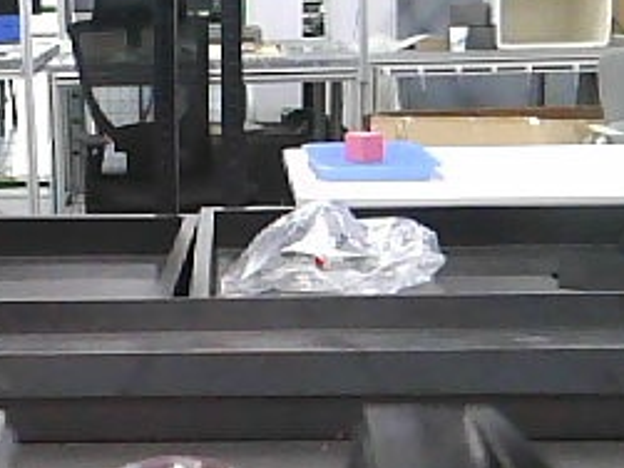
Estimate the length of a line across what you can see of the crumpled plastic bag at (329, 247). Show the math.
Physical span ≈ 25.5 cm
Edge pixels: (241, 249), (438, 246)
Apparent span = √((438 - 241)² + (249 - 246)²) = 197 px
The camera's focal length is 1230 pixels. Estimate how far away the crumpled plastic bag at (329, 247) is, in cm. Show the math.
Depth = focal length · physical span / apparent span = 1230 · 25.5 / 197 = 159.2 cm
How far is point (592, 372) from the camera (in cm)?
95.7
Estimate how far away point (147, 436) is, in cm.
99.1
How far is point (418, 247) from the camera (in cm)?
159.0
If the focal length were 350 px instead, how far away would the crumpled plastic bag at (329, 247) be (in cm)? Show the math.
Depth = focal length · physical span / apparent span = 350 · 25.5 / 197 = 45.3 cm
